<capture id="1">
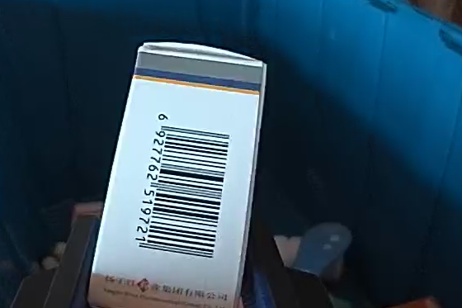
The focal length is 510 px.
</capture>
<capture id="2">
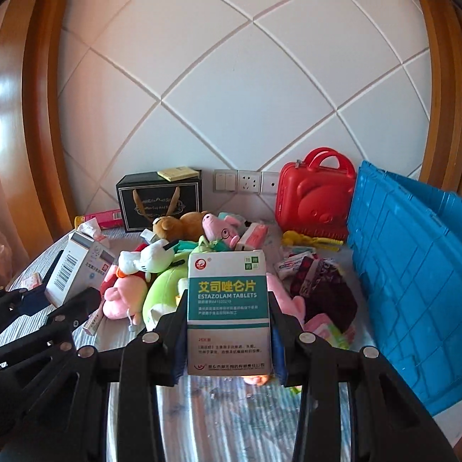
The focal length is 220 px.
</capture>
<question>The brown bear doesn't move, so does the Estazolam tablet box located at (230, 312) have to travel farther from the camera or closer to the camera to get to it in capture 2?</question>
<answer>Farther.</answer>
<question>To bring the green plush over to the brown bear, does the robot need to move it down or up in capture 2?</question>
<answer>Up.</answer>
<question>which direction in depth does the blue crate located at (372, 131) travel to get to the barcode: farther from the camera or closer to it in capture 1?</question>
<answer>Closer.</answer>
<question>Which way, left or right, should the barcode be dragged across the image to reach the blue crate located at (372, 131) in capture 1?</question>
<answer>Right.</answer>
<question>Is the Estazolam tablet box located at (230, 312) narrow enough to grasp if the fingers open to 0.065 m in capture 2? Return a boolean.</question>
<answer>True</answer>
